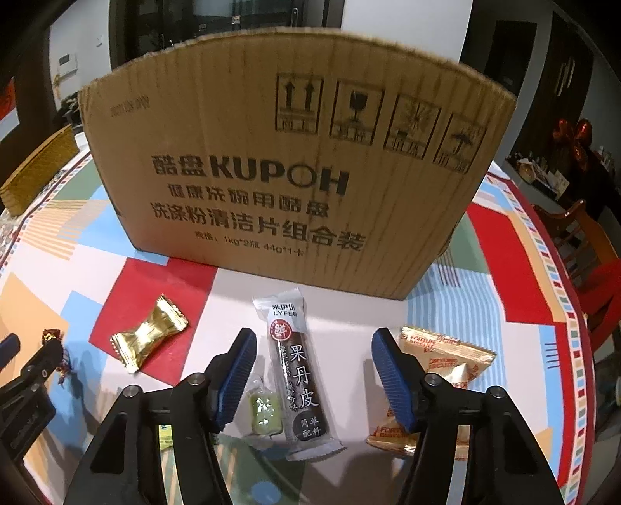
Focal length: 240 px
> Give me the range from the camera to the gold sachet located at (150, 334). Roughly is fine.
Close to 13 cm.
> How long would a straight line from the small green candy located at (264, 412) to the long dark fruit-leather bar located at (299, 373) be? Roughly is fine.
That's roughly 3 cm.
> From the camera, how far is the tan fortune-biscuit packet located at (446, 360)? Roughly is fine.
The camera is 11 cm from the tan fortune-biscuit packet located at (446, 360).
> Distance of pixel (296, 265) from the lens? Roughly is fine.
About 15 cm.
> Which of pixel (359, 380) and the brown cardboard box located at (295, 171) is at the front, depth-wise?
It looks like the brown cardboard box located at (295, 171) is nearer.
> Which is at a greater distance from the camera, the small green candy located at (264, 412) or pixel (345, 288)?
The farther one is pixel (345, 288).
